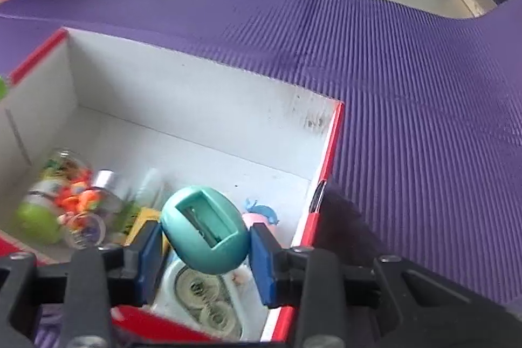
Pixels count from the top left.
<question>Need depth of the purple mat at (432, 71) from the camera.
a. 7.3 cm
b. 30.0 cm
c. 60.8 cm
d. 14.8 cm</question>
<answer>c. 60.8 cm</answer>
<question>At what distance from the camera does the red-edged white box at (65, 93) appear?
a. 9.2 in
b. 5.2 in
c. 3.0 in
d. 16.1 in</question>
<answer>d. 16.1 in</answer>
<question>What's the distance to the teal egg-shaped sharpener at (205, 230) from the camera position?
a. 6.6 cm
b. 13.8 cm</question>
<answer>b. 13.8 cm</answer>
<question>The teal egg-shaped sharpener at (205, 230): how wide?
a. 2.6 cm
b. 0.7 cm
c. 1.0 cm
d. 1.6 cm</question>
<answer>a. 2.6 cm</answer>
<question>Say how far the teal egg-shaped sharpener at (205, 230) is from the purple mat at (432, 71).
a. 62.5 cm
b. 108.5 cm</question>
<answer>a. 62.5 cm</answer>
